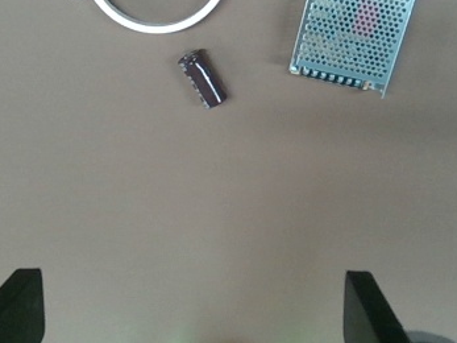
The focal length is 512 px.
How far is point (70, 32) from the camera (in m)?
0.567
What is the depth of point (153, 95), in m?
0.585
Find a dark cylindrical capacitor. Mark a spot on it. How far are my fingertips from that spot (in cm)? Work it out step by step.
Where the fingertips would meet: pixel (193, 299), depth: about 16.4 cm
Dark cylindrical capacitor: pixel (203, 77), depth: about 55.3 cm
Ahead = object depth - fingertip depth = 55.3 - 16.4 = 38.9 cm
Right of the fingertips: about -1.3 cm
Down from the fingertips: about -9.3 cm
Total distance = sqrt(ahead^2 + right^2 + down^2) = sqrt(38.9^2 + (-1.3)^2 + (-9.3)^2) = 40.0 cm
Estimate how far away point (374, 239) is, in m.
0.627
